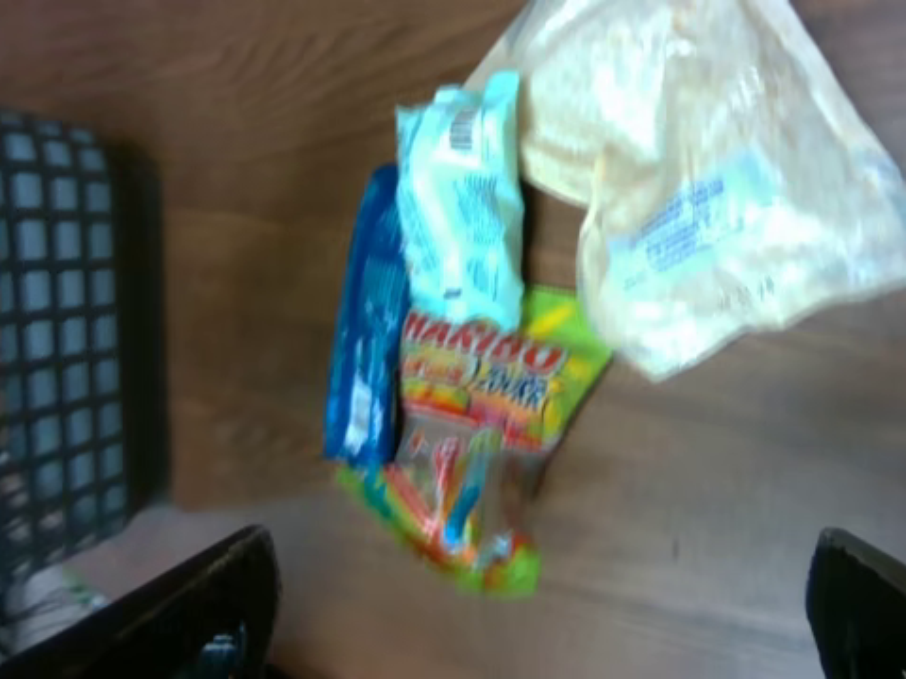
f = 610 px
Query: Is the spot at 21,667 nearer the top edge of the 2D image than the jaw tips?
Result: No
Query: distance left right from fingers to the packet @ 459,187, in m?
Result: Left: 0.042 metres
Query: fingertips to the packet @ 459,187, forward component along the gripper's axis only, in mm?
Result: About 236 millimetres
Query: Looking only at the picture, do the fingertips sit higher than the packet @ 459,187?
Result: No
